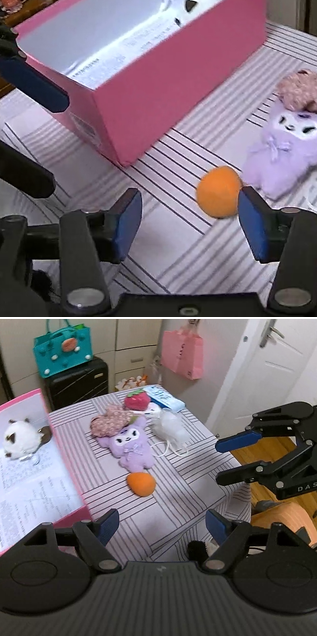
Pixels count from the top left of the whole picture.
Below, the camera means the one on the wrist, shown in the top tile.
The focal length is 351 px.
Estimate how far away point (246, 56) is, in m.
0.449
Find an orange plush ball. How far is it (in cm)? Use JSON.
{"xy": [219, 186], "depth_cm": 27.9}
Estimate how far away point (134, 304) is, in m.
0.057
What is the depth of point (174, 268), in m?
0.267
